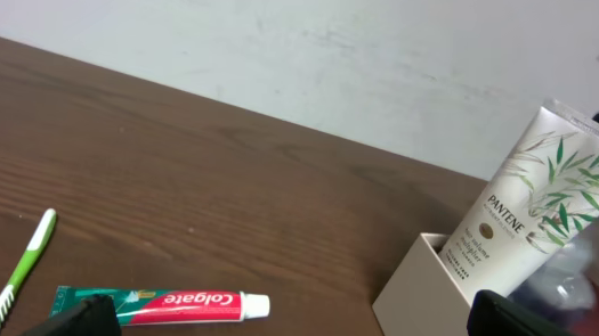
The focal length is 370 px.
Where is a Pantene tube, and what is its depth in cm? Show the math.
Position in the image: (572, 169)
Endpoints: (504, 163), (568, 238)
Span in the image = sqrt((568 - 504)^2 + (238 - 163)^2) = 99 px
True span: about 6.1 cm
Depth = focal length * true span / span in the image = 370 * 6.1 / 99 = 22.8 cm
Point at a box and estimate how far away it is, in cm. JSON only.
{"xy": [422, 306], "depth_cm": 27.6}
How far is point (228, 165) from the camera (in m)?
0.46
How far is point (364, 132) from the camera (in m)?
0.63
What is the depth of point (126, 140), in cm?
43.1
